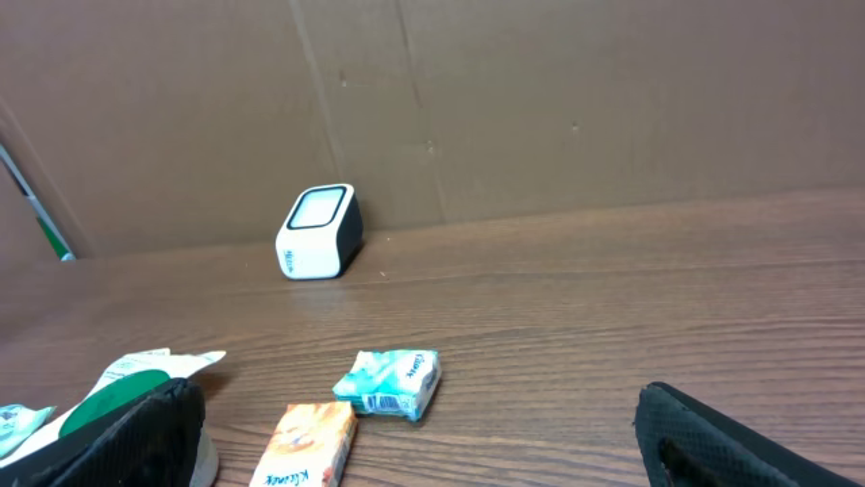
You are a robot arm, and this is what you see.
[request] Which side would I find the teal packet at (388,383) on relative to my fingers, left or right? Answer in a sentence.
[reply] Pretty sure it's left.
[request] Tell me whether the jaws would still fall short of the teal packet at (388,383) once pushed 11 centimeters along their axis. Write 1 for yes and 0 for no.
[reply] 1
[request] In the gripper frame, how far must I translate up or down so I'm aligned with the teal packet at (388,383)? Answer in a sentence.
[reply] Go 15.9 centimeters down.
